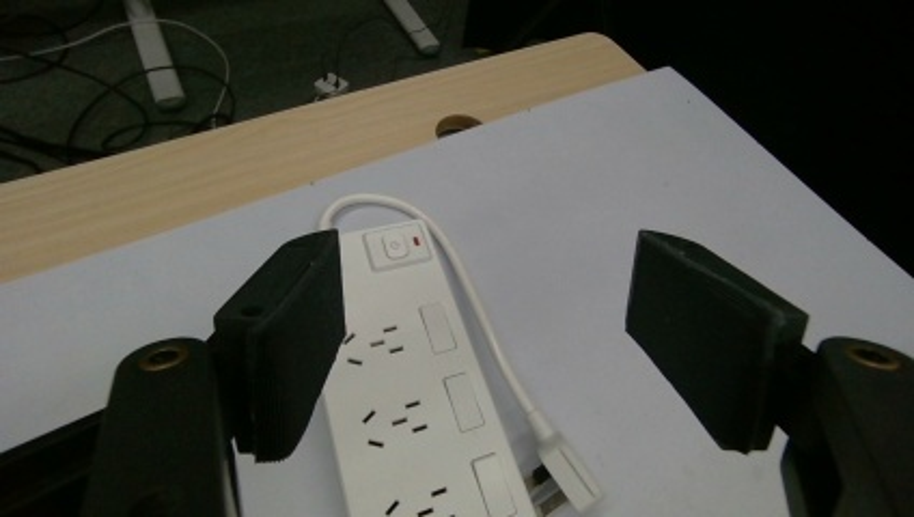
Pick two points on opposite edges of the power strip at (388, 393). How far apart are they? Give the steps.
Physical size ≈ 8.3 cm
Edge pixels: (329, 416), (476, 361)
Size in pixels = sqrt((476 - 329)^2 + (416 - 361)^2) = 157 px
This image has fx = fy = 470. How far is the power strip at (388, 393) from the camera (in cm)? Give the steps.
Distance from the camera = focal length * physical size / size in pixels = 470 * 8.3 / 157 = 24.8 cm
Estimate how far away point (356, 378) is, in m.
0.248
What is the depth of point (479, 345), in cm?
29.1
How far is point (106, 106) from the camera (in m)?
1.160
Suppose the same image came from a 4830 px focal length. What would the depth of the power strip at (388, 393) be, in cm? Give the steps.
Distance from the camera = focal length * physical size / size in pixels = 4830 * 8.3 / 157 = 255.3 cm
